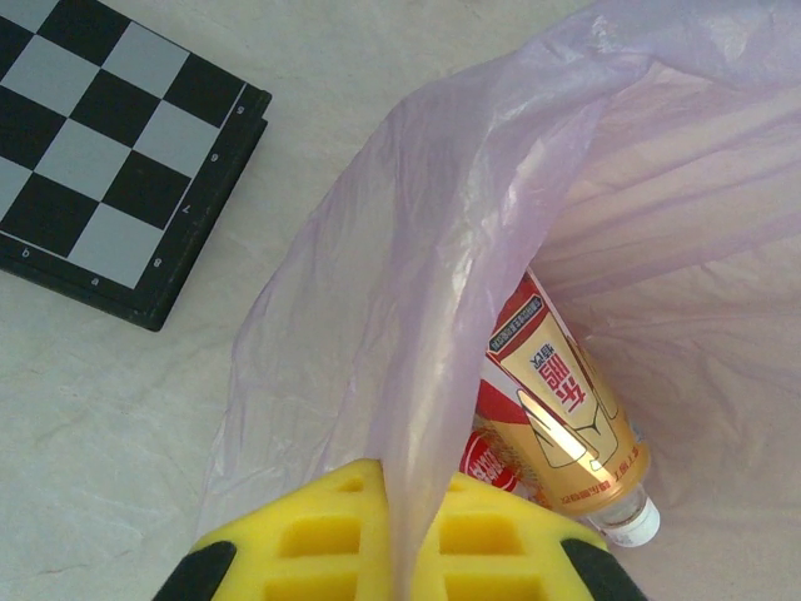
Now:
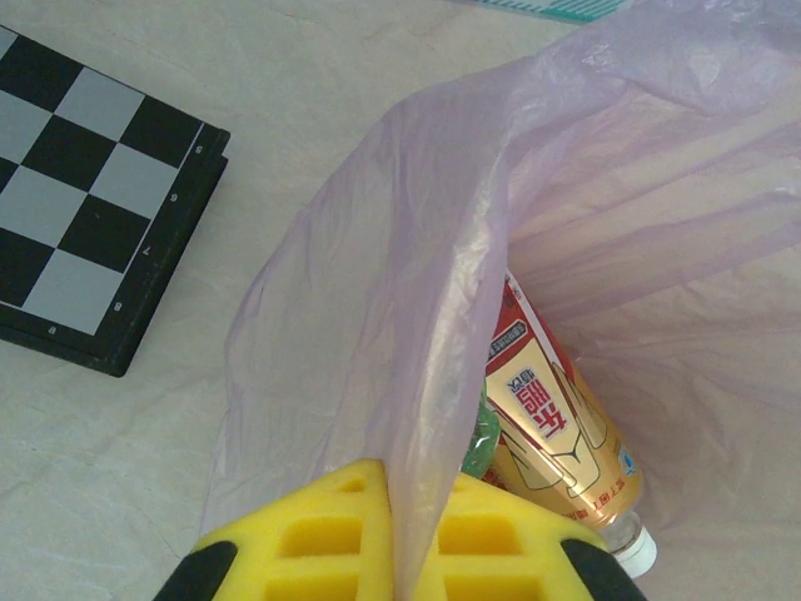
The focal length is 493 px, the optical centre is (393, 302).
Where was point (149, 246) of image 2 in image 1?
[189, 204]
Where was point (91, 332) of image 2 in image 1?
[132, 286]
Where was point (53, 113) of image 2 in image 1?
[100, 67]
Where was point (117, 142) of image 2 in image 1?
[161, 99]
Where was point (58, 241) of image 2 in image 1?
[102, 194]
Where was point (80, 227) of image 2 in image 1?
[123, 182]
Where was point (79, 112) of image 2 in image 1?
[125, 67]
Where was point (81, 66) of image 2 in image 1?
[129, 21]
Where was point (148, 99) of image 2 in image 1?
[192, 57]
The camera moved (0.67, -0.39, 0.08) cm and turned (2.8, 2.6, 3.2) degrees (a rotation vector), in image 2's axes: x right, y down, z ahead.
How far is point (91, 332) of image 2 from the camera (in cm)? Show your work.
In image 1: (132, 286)
Lens distortion: small
With the camera's turn undone = (132, 286) rotated by (-2.8, -2.6, -3.2) degrees = (103, 326)
Disparity in x = 103 - 91 = 12 px
Pixels from centre = 103 - 393 = -290 px
Depth = (focal length * move right - pixels from centre * move ahead) / disparity = (493 * 0.67 - (-290) * 0.08) / 12 = (330.31 - (-23.2)) / 12 = 353.51 / 12 = 29.5 cm
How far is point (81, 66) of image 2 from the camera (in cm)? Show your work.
In image 1: (129, 21)
Lens distortion: small
With the camera's turn undone = (129, 21) rotated by (-2.8, -2.6, -3.2) degrees = (92, 61)
Disparity in x = 92 - 81 = 11 px
Pixels from centre = 92 - 393 = -301 px
Depth = (focal length * move right - pixels from centre * move ahead) / disparity = (493 * 0.67 - (-301) * 0.08) / 11 = (330.31 - (-24.08)) / 11 = 354.39 / 11 = 32.2 cm
